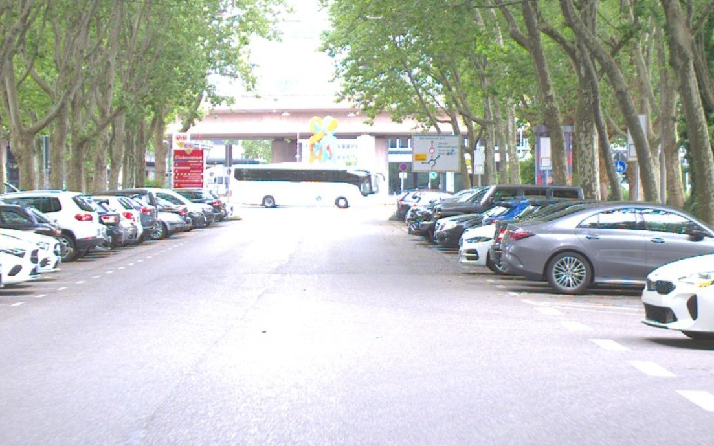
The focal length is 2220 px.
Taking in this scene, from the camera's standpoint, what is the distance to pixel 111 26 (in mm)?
76485

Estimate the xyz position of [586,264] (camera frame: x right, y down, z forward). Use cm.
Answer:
(345, 62, 3338)

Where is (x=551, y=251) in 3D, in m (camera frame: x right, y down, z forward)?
(2.94, 0.43, 33.42)

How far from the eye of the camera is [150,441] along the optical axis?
13.4 meters

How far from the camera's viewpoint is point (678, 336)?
953 inches

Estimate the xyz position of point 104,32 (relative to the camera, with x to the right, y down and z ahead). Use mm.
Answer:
(-8667, -6524, 76269)

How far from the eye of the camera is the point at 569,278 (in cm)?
3333

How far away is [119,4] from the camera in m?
76.4

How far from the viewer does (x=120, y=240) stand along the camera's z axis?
51541 mm

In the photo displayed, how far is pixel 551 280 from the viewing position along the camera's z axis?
33567mm

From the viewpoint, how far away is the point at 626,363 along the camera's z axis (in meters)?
20.1

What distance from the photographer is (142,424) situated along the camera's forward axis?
1442 centimetres
